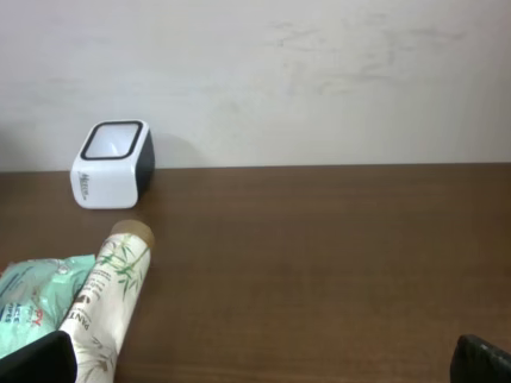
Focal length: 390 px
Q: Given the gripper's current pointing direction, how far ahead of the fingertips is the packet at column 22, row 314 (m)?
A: 0.162 m.
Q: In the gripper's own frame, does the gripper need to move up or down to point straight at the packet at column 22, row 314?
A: Down.
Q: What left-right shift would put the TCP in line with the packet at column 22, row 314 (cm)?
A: Left: 18.5 cm.
